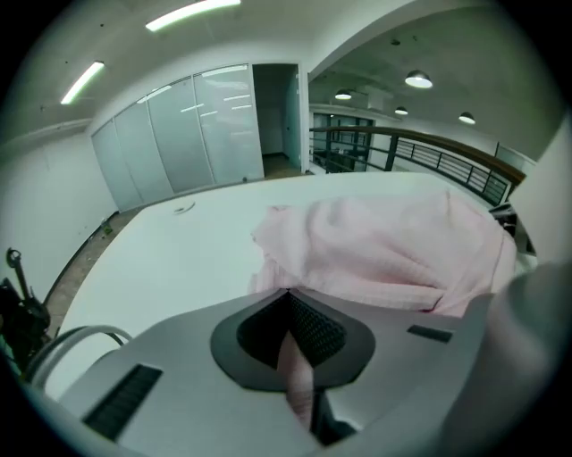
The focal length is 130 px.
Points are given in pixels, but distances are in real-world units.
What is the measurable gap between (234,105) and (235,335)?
9.429 feet

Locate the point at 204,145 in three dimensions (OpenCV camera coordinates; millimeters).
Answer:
(-1549, -1497, 2003)

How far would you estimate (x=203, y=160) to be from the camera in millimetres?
2169

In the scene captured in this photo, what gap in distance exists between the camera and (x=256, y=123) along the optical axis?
2.040 metres

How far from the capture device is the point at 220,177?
247.7cm

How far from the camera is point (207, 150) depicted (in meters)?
2.086

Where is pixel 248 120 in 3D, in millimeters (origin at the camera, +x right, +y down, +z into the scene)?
(-728, -1888, 1980)

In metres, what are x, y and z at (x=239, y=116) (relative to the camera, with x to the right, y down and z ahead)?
(-0.872, -1.934, 1.888)

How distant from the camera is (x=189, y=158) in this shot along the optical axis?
2.021 meters

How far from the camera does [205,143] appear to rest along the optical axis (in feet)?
6.540

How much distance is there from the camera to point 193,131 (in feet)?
5.913

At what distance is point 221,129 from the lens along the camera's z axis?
1949mm

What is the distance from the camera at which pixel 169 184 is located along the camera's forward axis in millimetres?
1996
